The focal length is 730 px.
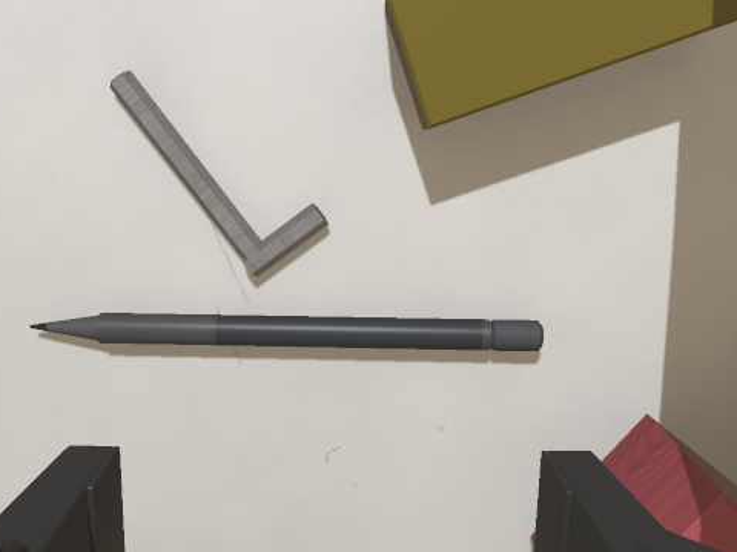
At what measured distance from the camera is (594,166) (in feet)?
0.567

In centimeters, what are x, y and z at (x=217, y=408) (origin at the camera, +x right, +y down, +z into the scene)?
(-3.8, 3.4, 18.5)

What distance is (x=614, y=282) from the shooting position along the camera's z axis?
0.178 m

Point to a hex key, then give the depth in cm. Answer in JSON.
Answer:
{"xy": [209, 189], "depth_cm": 16.9}

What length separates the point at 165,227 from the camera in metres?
0.176

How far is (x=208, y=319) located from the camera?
0.175 meters

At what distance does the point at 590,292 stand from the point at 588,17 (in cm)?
6.5

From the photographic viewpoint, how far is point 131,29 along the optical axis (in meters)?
0.168

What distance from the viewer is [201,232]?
0.177m

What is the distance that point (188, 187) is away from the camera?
17.2 cm

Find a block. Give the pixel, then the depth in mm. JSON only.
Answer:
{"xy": [528, 45], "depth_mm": 146}

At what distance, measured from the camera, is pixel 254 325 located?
174mm

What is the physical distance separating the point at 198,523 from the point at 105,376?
4.6 cm

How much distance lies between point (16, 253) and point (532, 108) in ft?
0.424

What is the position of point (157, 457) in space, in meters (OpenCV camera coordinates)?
(-0.055, 0.047, 0.188)

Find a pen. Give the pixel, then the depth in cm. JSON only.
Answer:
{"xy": [304, 331], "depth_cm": 17.3}

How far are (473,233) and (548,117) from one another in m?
0.032
